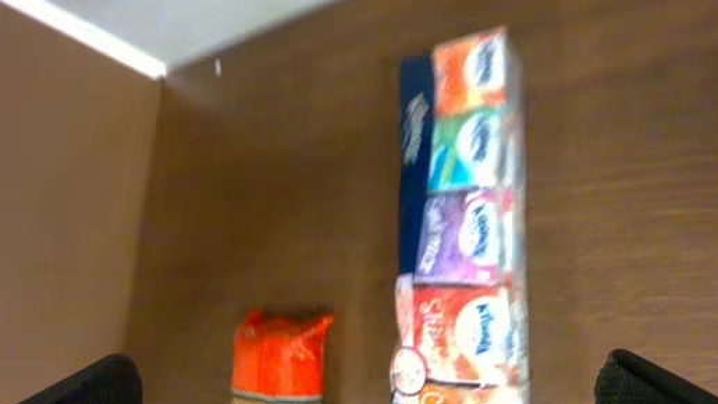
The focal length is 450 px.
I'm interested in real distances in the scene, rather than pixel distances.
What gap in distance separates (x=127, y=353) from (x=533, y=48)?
507 millimetres

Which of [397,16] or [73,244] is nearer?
[397,16]

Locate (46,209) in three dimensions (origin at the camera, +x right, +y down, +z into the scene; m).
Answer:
(-0.320, 0.008, 0.475)

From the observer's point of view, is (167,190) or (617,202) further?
(167,190)

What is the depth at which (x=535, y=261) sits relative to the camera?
28.8cm

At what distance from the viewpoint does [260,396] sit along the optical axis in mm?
336

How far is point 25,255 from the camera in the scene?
0.456 metres

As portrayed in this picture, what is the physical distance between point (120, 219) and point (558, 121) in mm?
478

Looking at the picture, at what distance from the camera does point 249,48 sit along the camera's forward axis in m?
0.518

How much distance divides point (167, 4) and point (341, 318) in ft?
1.215

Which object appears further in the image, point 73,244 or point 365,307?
point 73,244

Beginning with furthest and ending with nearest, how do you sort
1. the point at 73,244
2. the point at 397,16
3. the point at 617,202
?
the point at 73,244 → the point at 397,16 → the point at 617,202

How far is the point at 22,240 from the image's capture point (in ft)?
1.497

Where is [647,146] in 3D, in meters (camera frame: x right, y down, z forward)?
(0.177, -0.034, 0.268)

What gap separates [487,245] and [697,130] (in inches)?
5.64

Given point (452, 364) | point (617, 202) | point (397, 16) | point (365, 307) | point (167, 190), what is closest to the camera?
point (452, 364)

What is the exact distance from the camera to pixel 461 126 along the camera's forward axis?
0.276 meters

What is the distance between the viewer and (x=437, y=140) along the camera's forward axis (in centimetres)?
28.2

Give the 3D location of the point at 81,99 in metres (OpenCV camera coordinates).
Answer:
(-0.306, -0.113, 0.515)

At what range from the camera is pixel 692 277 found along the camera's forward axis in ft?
0.784

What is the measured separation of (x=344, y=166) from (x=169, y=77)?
332 millimetres

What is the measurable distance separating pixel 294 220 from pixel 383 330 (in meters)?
0.135

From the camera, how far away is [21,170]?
1.512ft
